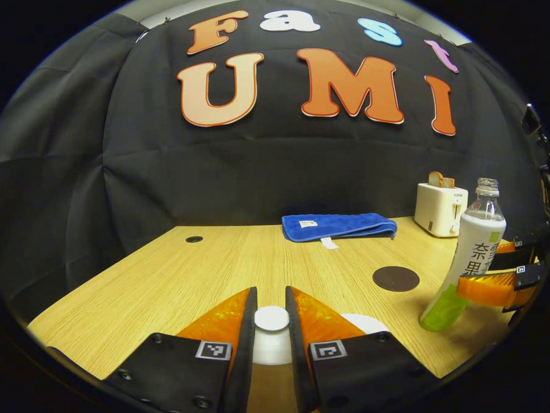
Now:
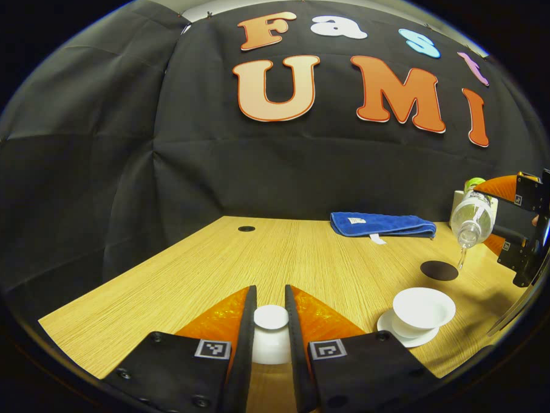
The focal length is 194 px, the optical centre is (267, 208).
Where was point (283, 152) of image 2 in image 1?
[225, 158]
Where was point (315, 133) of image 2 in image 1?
[257, 135]
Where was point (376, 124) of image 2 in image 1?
[324, 120]
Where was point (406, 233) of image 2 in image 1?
[362, 234]
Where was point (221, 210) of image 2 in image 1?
[173, 221]
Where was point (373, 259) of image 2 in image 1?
[318, 268]
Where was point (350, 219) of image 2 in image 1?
[301, 223]
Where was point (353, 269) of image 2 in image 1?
[293, 280]
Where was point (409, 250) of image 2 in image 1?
[363, 254]
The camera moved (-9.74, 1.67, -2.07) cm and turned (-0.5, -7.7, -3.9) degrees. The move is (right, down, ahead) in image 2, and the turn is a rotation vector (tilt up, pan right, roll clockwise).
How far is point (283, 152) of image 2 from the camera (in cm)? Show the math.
Match in image 1: (225, 158)
Lens distortion: too large to triangulate
Estimated depth ≈ 64.7 cm
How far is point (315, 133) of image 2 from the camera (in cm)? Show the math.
Match in image 1: (257, 135)
Lens distortion: too large to triangulate
Estimated depth ≈ 60.1 cm
